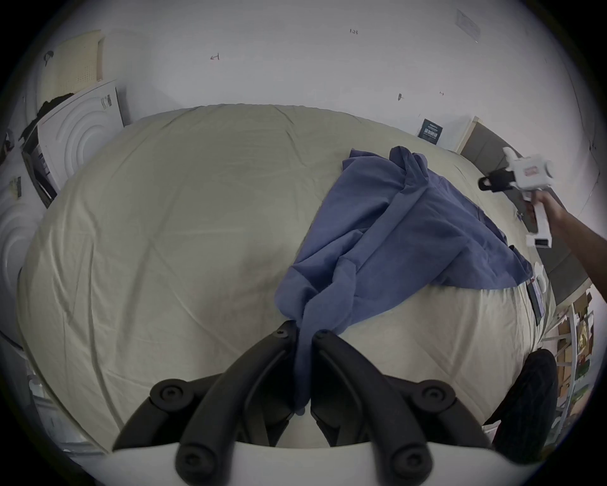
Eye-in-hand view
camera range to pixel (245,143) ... 336 millimetres.
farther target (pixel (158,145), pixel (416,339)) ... Pixel (158,145).
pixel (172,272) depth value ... 157 millimetres.
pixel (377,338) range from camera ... 155 millimetres.
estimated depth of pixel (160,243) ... 173 millimetres.
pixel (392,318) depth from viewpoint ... 170 millimetres.
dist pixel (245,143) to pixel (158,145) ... 252 millimetres.
